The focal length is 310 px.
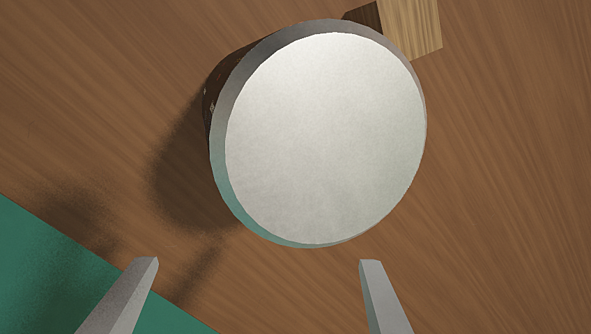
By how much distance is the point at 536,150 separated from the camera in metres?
0.280

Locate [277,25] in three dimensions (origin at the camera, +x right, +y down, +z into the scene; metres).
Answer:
(-0.011, -0.084, 0.183)

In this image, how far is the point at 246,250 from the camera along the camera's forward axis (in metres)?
0.221

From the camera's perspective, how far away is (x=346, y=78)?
0.089 m

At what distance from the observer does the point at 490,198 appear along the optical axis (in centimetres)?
28.0

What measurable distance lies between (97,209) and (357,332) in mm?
235

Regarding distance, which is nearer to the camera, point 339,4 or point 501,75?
point 339,4

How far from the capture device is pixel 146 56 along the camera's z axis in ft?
0.550

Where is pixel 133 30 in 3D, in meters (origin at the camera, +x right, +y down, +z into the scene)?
(-0.086, -0.072, 0.163)

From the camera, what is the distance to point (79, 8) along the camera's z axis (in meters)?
0.153

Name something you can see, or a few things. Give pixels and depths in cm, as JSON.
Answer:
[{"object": "can", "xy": [314, 131], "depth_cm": 9.1}, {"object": "cube", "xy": [403, 24], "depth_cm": 16.8}]

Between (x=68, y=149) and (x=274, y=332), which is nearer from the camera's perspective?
(x=68, y=149)

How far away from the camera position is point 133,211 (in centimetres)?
19.0

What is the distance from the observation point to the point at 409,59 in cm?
17.5

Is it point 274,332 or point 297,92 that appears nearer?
point 297,92

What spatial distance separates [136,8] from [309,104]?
0.130 metres

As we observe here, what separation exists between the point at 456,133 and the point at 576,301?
31.9cm

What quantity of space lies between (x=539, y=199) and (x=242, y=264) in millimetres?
290
